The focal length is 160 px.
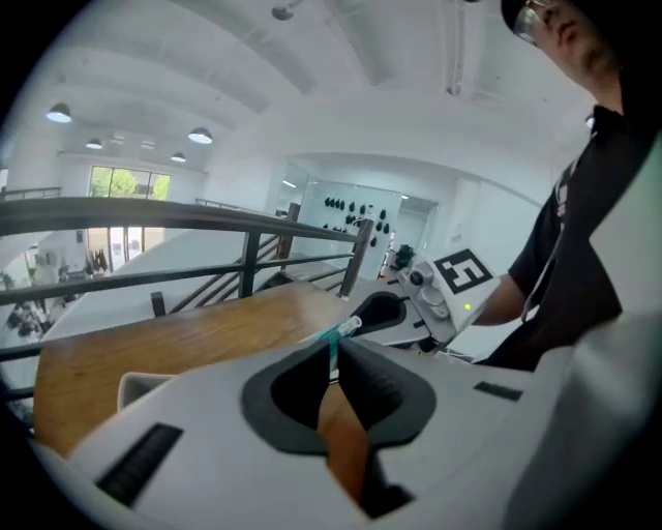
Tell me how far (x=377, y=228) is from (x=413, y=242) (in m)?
2.312

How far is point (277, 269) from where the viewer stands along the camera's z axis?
2814 millimetres

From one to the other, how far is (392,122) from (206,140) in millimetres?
3548

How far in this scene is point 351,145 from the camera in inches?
77.14

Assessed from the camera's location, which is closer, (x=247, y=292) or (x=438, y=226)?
(x=247, y=292)

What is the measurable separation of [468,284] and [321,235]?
98.8 centimetres

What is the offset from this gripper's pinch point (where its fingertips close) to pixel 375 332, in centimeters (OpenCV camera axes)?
(3.9, 2.2, 4.2)

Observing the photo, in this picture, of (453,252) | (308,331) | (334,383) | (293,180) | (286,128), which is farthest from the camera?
(293,180)

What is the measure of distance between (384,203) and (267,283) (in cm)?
326.4

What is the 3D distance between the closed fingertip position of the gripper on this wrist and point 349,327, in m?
0.043

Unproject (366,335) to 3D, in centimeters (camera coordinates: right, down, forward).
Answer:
(3.7, 7.8, 15.2)

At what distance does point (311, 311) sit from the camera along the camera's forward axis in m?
0.565

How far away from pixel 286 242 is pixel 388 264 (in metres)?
4.408

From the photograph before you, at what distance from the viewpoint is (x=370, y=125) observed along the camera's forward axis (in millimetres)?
1779

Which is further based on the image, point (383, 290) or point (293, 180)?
point (293, 180)

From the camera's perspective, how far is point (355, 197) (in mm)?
3998

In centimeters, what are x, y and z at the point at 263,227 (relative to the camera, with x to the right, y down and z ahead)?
(-30.0, -15.3, 64.2)

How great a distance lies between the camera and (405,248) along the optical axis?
5.391 meters

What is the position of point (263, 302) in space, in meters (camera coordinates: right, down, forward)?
(-0.246, 0.148, 0.522)

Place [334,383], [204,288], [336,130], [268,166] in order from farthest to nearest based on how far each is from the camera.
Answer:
1. [268,166]
2. [336,130]
3. [204,288]
4. [334,383]

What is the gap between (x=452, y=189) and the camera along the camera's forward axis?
2403mm

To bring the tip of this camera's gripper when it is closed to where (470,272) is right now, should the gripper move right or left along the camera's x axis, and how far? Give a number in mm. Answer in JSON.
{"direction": "right", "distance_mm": 148}

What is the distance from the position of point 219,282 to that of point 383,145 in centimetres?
288.3

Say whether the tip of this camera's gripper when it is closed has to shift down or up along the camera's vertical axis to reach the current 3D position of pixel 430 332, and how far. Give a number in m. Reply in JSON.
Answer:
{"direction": "down", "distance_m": 0.022}

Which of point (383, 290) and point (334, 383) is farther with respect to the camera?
point (334, 383)

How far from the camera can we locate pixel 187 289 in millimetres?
1517

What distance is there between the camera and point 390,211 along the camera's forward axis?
3.621m
